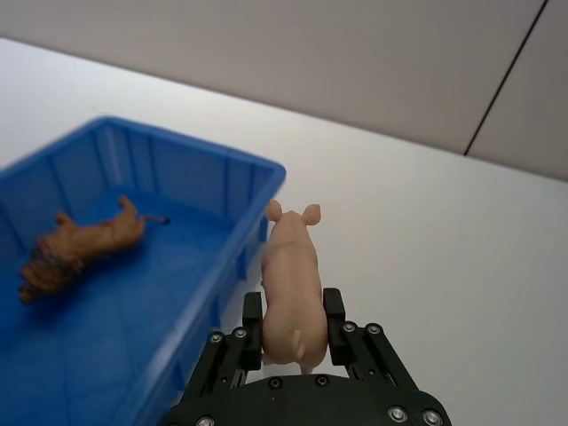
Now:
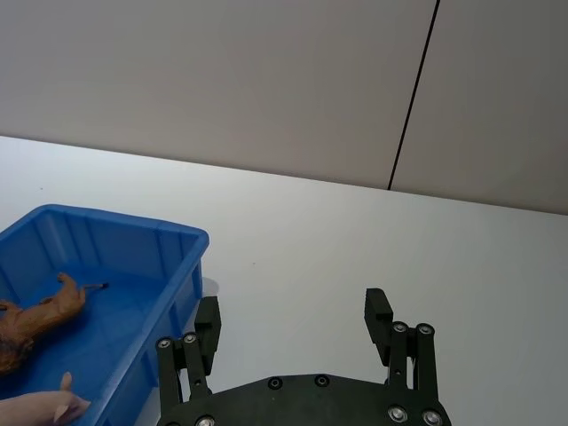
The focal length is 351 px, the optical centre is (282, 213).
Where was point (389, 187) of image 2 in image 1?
[466, 152]
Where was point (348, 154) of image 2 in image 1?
[427, 110]
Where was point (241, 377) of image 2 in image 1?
hidden
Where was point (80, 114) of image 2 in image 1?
[137, 35]
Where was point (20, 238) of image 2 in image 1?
[79, 148]
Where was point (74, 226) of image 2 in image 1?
[134, 144]
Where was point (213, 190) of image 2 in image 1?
[274, 132]
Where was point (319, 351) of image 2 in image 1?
[393, 316]
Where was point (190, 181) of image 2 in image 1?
[249, 120]
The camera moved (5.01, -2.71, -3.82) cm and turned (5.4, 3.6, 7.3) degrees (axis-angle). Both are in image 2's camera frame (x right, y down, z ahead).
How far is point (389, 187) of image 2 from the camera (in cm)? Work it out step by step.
Same point in image 1: (466, 152)
Lens distortion: small
With the camera's turn undone = (466, 152) rotated by (-5.4, -3.6, -7.3) degrees = (430, 166)
Shift in x = 430 - 389 = 41 px
Pixels from centre = 430 - 282 = 148 px
Depth = (focal length * move right - pixels from centre * move ahead) / shift = (351 * 5.01 - 148 * (-3.82)) / 41 = (1758.51 - (-565.36)) / 41 = 2323.87 / 41 = 56.7 cm
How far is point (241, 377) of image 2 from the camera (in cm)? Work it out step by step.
Same point in image 1: hidden, so can't triangulate
Depth ~ 29.1 cm
